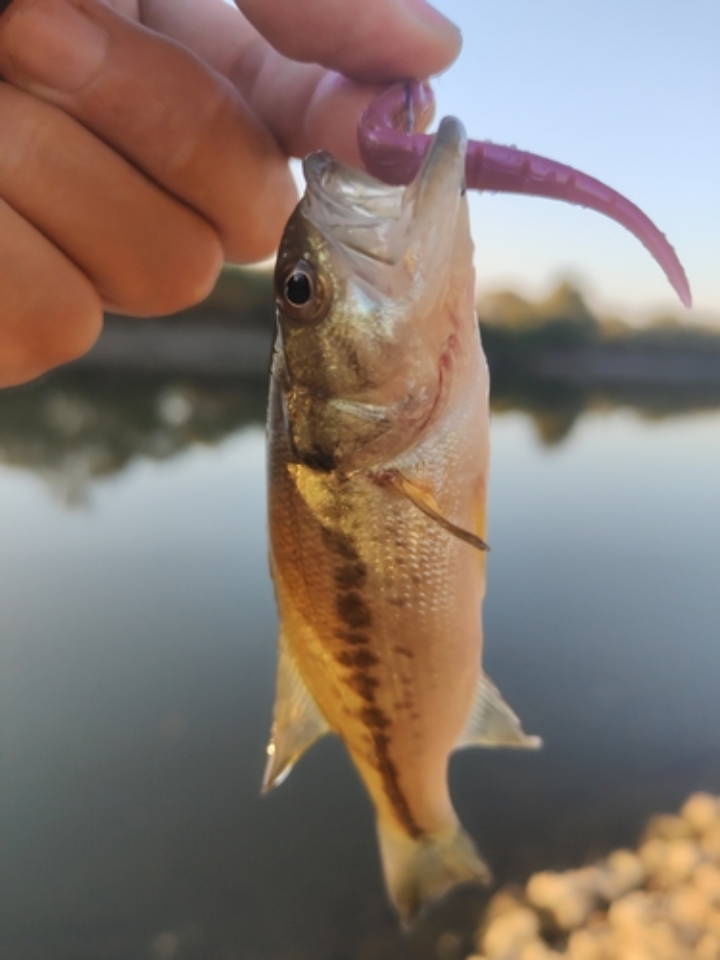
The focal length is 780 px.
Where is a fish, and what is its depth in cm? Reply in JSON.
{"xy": [384, 504], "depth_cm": 14.2}
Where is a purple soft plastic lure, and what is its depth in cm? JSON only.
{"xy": [500, 169], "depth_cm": 12.6}
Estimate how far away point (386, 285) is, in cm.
13.4
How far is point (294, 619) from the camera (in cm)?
15.3
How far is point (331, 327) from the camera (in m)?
0.137
